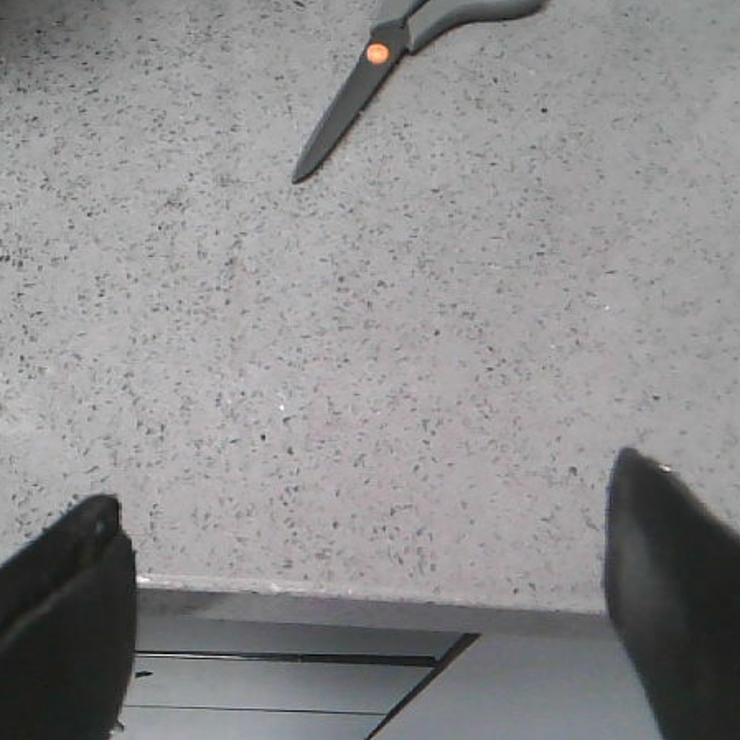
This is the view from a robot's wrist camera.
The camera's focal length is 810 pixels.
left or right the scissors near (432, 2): right
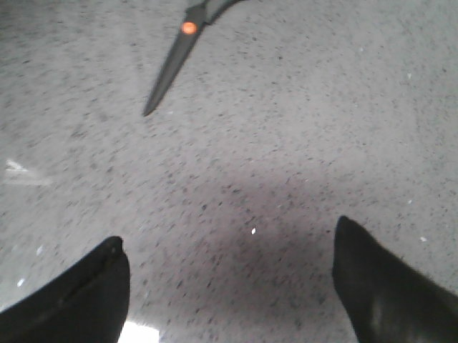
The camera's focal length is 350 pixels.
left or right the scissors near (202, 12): left
